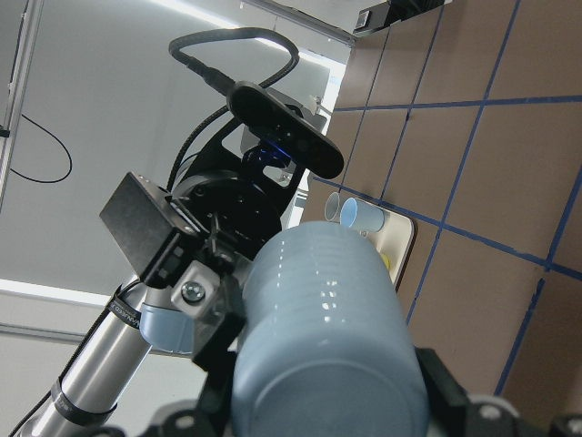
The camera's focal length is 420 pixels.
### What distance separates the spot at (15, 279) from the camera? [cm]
around 171.0 cm

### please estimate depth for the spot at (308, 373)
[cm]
around 11.2 cm

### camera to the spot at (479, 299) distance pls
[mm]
around 691 mm

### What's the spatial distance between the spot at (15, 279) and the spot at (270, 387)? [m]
around 1.960 m

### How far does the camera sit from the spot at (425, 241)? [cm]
around 85.1 cm

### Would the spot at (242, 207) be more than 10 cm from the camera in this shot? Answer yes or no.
yes

